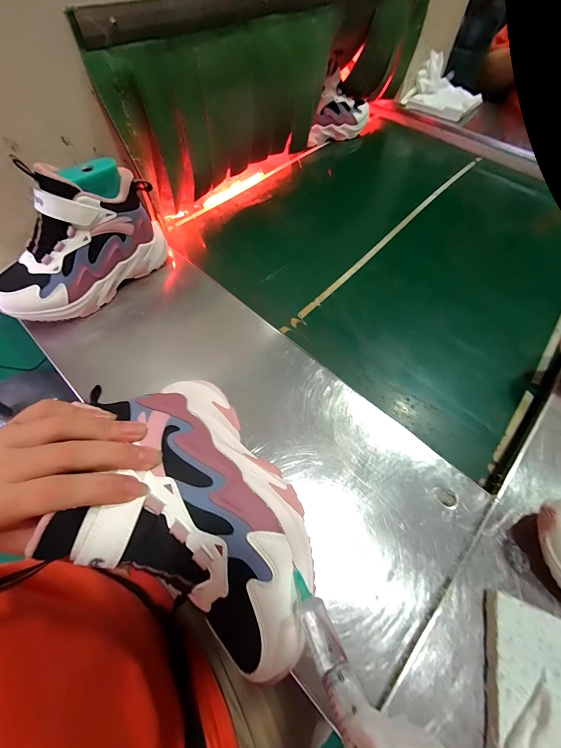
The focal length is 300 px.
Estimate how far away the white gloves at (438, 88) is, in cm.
79.5
